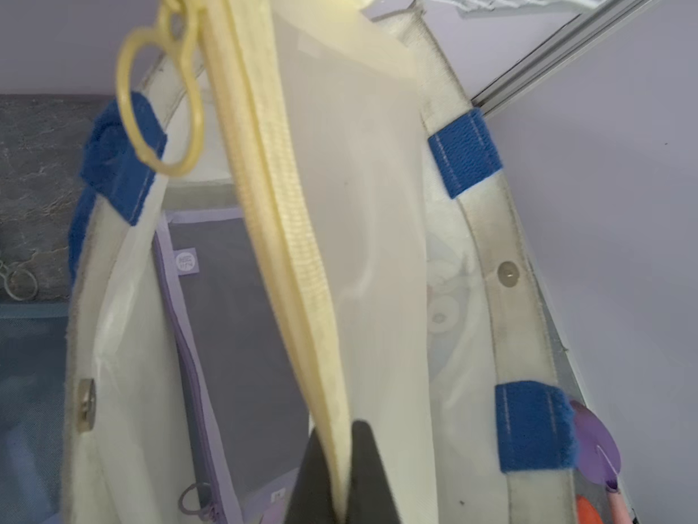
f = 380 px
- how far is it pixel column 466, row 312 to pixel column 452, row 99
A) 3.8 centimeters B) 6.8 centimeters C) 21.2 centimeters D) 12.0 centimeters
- D
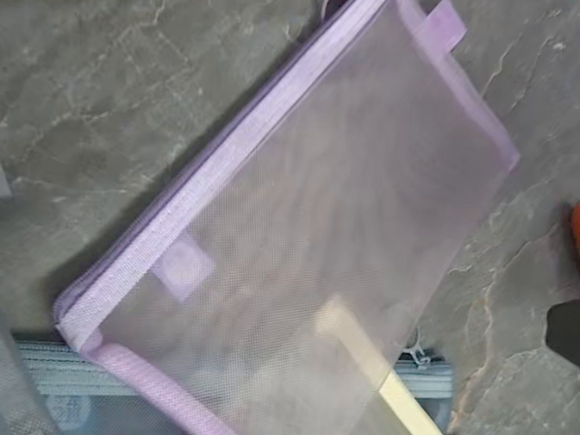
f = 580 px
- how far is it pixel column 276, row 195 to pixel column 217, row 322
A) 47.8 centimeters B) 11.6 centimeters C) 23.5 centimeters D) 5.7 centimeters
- D
